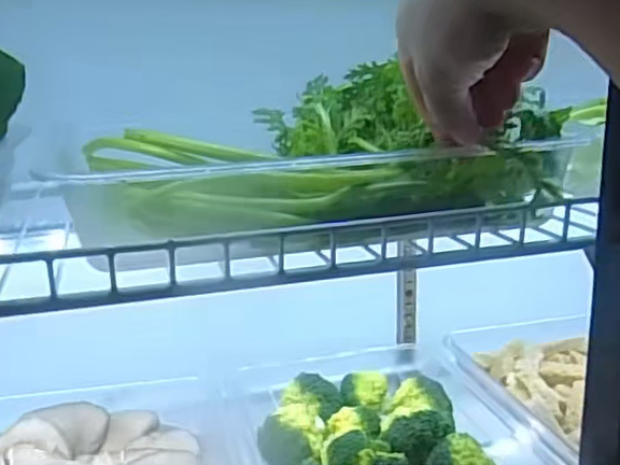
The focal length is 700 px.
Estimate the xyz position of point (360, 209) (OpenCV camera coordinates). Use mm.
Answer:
(27, -13, 382)

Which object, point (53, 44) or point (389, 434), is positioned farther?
point (53, 44)

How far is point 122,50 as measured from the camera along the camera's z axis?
33.03 inches

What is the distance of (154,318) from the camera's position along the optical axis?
822mm

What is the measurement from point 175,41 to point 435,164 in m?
0.551

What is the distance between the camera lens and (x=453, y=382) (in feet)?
2.156

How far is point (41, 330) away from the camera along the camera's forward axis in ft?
2.539

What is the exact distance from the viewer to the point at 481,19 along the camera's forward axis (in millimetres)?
308

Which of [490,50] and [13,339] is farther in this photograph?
[13,339]

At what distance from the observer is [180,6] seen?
83.6 cm

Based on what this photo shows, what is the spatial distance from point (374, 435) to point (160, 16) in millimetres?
557

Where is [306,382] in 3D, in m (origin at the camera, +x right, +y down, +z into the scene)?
(-0.003, 0.130, 0.606)

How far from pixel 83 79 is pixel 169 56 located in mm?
106

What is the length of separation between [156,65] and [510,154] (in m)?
0.583

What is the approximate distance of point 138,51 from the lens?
841mm

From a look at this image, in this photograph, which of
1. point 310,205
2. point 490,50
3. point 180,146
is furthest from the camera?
point 180,146

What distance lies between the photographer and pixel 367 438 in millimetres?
542

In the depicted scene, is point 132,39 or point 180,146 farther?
point 132,39

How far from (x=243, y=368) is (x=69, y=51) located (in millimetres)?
424

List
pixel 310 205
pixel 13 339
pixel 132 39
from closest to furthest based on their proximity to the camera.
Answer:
pixel 310 205 → pixel 13 339 → pixel 132 39

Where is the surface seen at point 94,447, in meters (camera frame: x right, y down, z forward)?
(-0.167, 0.166, 0.539)

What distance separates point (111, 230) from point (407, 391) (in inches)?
12.73

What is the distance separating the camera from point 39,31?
0.808 meters
